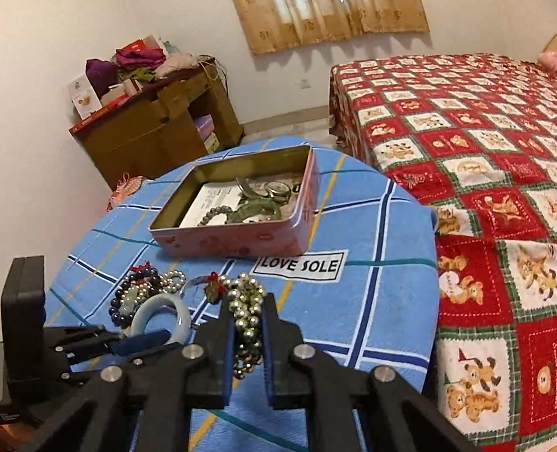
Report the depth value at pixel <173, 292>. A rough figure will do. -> It's roughly 28 cm from the lens.
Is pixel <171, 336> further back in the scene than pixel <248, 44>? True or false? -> false
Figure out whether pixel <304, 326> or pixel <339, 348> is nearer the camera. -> It looks like pixel <339, 348> is nearer.
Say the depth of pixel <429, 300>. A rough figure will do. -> Approximately 17 cm.
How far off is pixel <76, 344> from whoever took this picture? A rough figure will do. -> It's 16 cm away.
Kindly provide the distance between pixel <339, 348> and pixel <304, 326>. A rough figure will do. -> About 4 cm, straight-line.
